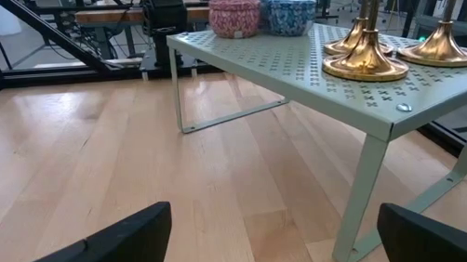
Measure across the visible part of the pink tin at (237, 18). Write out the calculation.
True size ≈ 5.9 cm
Edges: (209, 18), (259, 18)
Size in the image = 259 − 209 = 50 px
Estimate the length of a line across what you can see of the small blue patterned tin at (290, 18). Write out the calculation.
True size ≈ 5.4 cm
Edges: (269, 18), (313, 18)
Size in the image = 313 − 269 = 44 px
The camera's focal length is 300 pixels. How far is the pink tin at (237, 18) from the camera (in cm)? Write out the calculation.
Depth = focal length × true size / size in the image = 300 × 5.9 / 50 = 35.4 cm
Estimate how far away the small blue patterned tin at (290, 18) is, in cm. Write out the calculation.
Depth = focal length × true size / size in the image = 300 × 5.4 / 44 = 36.8 cm
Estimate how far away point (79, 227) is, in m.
0.29
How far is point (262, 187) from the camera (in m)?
0.34
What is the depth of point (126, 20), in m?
1.72
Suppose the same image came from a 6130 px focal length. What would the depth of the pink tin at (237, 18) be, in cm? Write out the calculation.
Depth = focal length × true size / size in the image = 6130 × 5.9 / 50 = 723.3 cm
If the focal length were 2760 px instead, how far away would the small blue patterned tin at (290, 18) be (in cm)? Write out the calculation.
Depth = focal length × true size / size in the image = 2760 × 5.4 / 44 = 338.7 cm
